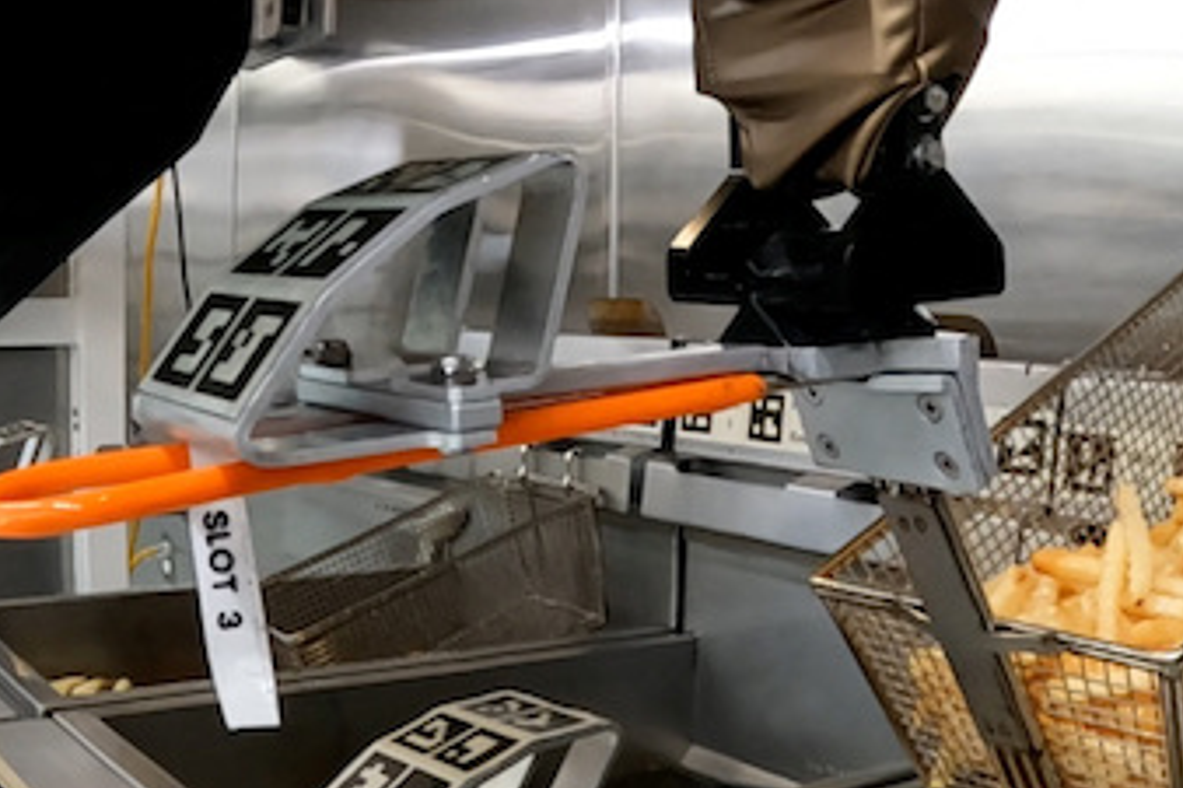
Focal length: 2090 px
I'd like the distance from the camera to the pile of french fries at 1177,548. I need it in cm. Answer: About 100.1 cm
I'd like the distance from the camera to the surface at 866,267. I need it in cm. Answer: About 77.3 cm
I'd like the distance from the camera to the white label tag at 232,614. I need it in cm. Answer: About 66.8 cm
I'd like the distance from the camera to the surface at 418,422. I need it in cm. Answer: About 65.8 cm
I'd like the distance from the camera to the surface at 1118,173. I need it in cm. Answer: About 140.9 cm
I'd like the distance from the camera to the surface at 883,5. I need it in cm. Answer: About 76.3 cm
